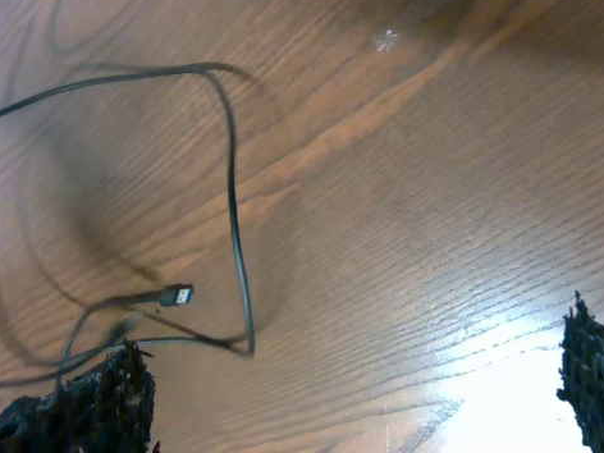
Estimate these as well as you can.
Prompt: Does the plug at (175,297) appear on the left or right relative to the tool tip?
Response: left

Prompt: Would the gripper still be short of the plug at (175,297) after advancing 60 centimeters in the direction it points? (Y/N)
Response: N.

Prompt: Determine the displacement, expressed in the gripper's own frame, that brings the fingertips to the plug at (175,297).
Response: Left by 14.6 centimeters, down by 14.1 centimeters, forward by 22.9 centimeters.

